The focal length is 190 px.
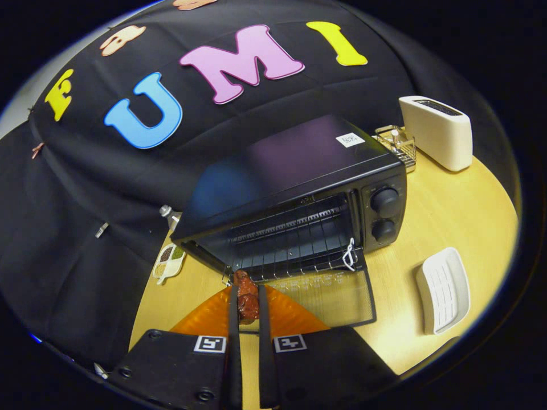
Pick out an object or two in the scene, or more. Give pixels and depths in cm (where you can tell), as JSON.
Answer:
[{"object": "black toaster oven", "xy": [292, 188], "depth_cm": 21.2}, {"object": "bottle", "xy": [168, 215]}, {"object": "small wire basket", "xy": [397, 145]}, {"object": "white ridged dish", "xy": [443, 290]}, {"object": "wooden table", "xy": [440, 222]}, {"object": "white toaster", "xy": [437, 131]}]

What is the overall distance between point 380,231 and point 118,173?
93.4 cm

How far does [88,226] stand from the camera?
1.931 feet

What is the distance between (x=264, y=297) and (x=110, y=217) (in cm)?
100.3

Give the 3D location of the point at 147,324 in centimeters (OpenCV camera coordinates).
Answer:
(-39.1, 44.7, 37.4)

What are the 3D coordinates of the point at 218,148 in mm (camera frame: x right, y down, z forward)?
(-201, -247, 656)

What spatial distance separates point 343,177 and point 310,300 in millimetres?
234

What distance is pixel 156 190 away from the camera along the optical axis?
70.9 cm

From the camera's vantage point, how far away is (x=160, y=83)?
1.411 ft

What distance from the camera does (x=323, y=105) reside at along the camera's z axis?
22.26 inches

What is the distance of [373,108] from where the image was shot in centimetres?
56.7

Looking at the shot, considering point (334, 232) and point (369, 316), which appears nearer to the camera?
point (369, 316)

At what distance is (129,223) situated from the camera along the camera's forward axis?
2.399 ft

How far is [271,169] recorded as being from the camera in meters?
0.264

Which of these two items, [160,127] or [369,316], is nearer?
[369,316]

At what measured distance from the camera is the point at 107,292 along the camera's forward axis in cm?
54.7

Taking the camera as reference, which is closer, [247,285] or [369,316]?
[247,285]

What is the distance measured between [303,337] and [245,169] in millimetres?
284
